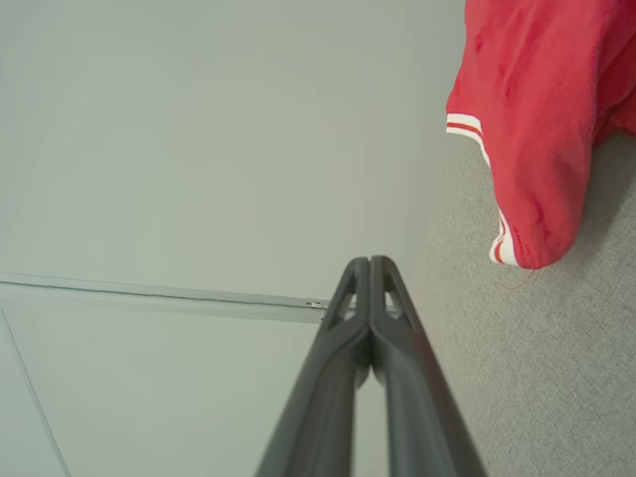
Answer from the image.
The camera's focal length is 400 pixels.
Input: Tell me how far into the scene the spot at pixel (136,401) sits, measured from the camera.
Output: 107.7 cm
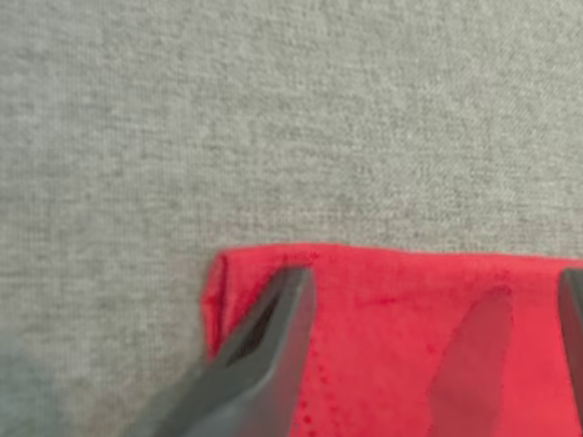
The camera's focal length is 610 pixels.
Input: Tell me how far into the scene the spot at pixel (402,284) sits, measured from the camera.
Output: 10.6 cm
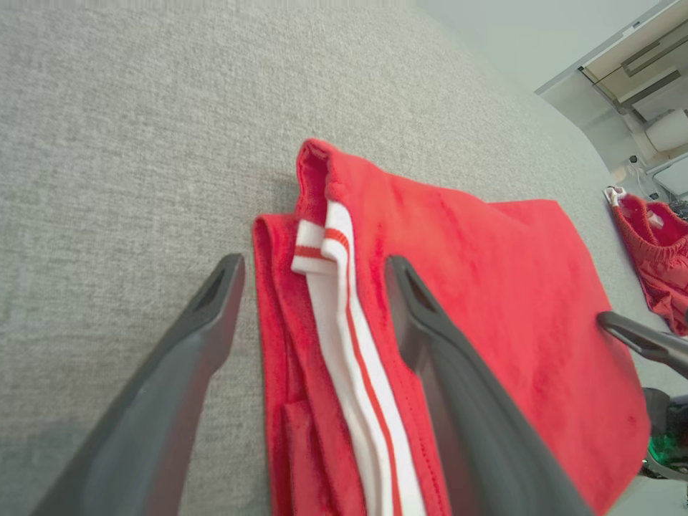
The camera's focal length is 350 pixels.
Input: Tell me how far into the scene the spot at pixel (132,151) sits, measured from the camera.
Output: 10.1 cm
